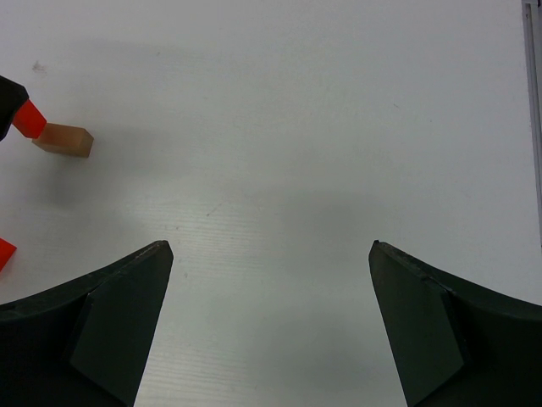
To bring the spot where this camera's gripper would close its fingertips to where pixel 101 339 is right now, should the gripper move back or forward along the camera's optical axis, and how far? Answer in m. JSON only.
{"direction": "back", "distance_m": 0.058}

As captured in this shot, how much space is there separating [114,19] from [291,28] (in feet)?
0.73

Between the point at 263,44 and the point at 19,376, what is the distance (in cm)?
42.7

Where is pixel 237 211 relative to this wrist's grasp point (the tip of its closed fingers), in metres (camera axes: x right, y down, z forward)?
(-0.033, -0.010, 0.218)

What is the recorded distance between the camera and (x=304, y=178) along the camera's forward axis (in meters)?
0.38

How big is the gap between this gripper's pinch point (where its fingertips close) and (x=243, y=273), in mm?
212

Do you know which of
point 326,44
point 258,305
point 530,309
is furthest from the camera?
point 326,44

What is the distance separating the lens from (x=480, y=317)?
0.07 metres

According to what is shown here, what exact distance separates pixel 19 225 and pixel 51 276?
0.217ft

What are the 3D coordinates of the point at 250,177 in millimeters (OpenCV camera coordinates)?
(-20, -28, 377)

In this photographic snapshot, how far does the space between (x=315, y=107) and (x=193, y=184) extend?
0.565 ft

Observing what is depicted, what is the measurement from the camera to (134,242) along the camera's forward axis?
35.2cm

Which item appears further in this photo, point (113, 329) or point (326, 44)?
point (326, 44)

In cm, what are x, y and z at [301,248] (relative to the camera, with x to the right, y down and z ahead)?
(3.7, 5.1, 36.2)

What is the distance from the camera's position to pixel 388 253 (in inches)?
4.91

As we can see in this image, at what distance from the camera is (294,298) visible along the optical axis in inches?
13.78

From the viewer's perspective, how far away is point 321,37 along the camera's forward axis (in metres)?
0.43

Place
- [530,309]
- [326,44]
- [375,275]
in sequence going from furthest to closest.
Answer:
[326,44] > [375,275] > [530,309]

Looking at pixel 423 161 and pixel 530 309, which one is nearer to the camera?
pixel 530 309

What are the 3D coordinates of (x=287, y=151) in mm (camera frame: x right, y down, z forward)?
(23, -59, 388)

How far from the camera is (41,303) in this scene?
8.0cm

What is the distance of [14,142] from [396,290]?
0.42m

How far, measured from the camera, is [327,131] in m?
0.40

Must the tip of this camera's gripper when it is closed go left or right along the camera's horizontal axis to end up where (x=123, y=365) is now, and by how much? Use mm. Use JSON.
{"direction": "left", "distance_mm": 46}

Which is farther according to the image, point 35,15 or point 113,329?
point 35,15

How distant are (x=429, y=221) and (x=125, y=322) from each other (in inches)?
14.09

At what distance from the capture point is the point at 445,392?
0.275 feet
